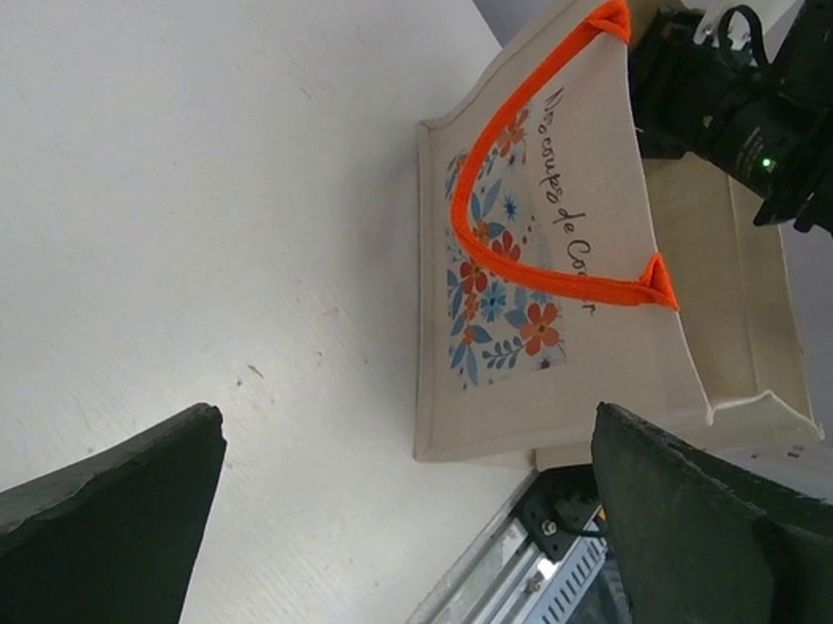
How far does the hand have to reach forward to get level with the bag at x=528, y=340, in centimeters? About 21.6 cm.
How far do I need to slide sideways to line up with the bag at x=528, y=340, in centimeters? Right: 8.7 cm.
